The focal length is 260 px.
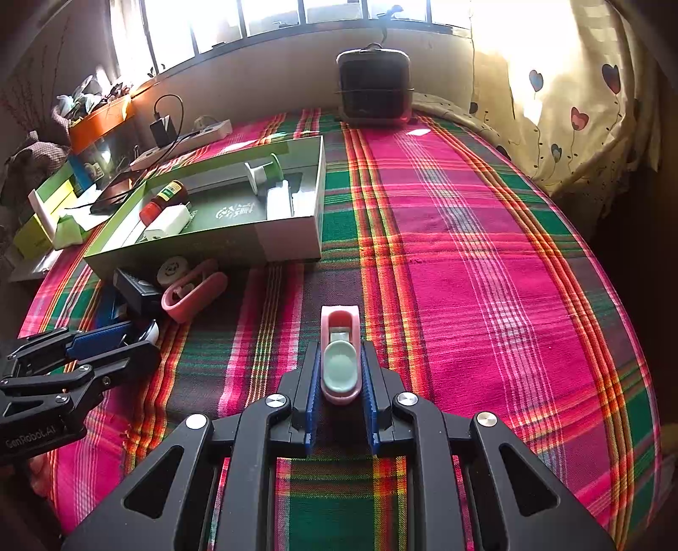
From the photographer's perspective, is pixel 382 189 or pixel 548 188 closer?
pixel 382 189

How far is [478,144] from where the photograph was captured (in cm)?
30.5

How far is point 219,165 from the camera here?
25.5 cm

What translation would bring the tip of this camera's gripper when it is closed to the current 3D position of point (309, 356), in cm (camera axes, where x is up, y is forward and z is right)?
(0.6, -2.4, -1.3)

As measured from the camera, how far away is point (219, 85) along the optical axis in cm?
44.8

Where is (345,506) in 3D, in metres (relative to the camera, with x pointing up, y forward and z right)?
(-0.095, 0.082, 0.004)

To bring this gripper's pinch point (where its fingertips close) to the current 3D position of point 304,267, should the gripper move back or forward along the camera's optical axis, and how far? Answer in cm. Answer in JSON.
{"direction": "forward", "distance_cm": 4.2}

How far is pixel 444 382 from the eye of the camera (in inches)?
4.47

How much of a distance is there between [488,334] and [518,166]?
43.5cm

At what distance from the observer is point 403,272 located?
16.0cm

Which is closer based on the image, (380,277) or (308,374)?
(308,374)

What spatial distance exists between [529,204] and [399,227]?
15.0 centimetres

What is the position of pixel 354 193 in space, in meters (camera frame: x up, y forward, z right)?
(0.081, 0.224, 0.016)

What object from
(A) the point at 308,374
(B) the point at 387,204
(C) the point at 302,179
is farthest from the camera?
(C) the point at 302,179

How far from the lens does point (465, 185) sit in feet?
0.738

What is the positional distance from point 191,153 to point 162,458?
1.672ft

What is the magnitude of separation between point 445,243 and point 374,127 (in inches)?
11.10

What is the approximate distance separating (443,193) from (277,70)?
512 mm

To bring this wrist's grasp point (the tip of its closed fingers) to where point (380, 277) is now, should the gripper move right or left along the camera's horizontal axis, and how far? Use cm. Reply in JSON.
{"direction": "right", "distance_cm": 2.6}

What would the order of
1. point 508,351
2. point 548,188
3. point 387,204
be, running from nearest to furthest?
1. point 508,351
2. point 387,204
3. point 548,188

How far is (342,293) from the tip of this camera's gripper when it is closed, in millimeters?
41

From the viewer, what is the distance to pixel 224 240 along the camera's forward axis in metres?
0.160

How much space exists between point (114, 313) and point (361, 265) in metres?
0.194

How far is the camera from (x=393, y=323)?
0.456ft

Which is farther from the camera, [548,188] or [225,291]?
[548,188]

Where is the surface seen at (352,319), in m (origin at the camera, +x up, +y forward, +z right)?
(-0.016, 0.119, 0.007)

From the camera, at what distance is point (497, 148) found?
14.20 inches
